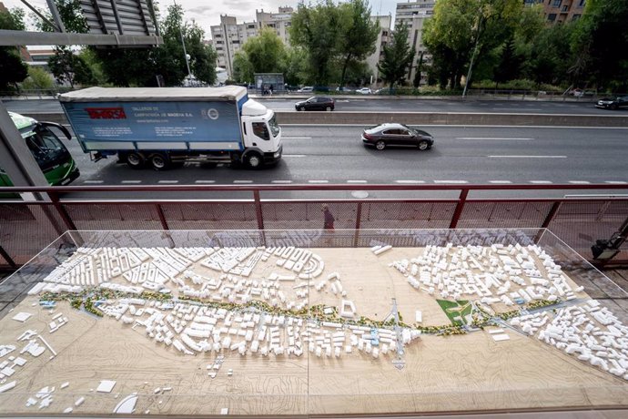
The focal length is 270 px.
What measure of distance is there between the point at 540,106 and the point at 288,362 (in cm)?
3641

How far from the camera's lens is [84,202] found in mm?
4859

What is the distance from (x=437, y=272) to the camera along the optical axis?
4.33 metres

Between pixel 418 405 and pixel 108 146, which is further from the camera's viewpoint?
pixel 108 146

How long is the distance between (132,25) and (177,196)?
504cm

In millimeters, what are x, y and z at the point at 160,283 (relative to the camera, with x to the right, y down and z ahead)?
(-2388, 1155, 4137)

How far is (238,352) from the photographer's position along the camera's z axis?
10.7ft

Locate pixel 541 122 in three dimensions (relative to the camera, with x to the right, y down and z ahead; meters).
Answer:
(16.47, -6.30, 19.27)

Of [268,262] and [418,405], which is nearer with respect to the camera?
[418,405]

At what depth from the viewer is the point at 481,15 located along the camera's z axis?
26.4 metres

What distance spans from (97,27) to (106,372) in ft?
21.5

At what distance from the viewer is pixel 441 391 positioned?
2.97 m

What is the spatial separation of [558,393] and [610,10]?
4257cm

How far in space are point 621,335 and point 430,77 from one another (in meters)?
44.6

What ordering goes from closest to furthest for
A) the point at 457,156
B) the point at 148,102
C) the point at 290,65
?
the point at 148,102 < the point at 457,156 < the point at 290,65

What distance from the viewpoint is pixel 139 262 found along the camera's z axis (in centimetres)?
454

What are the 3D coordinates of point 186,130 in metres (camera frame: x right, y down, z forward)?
(-5.46, -3.36, 11.35)

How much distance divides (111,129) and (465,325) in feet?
46.5

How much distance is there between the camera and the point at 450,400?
2918 millimetres

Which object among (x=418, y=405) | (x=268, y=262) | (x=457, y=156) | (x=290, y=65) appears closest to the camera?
(x=418, y=405)

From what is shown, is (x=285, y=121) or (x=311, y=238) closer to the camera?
(x=311, y=238)

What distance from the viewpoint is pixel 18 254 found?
202 inches

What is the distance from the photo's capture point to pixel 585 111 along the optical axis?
79.7 ft
